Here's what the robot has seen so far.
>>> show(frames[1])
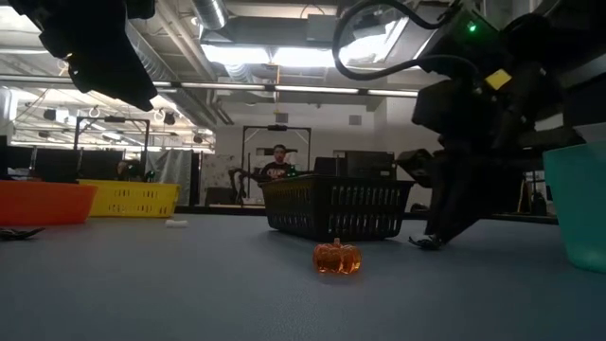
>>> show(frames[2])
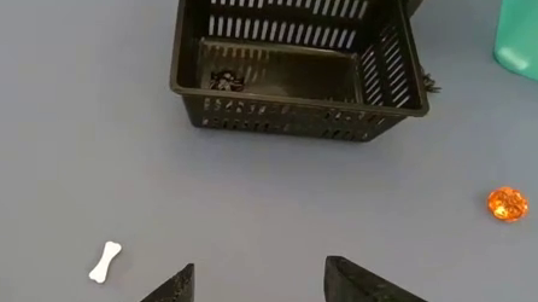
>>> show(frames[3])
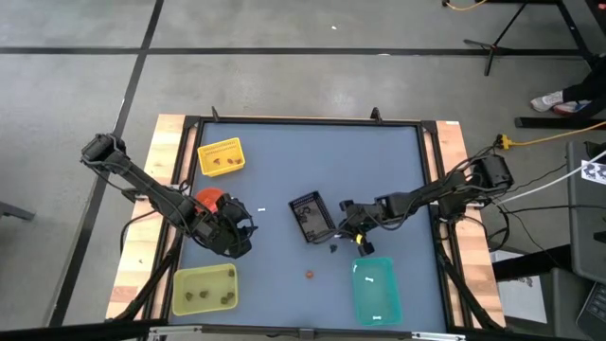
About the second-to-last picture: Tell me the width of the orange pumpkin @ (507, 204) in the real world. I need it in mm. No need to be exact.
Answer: 24
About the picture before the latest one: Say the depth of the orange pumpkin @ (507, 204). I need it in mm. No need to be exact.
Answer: 264
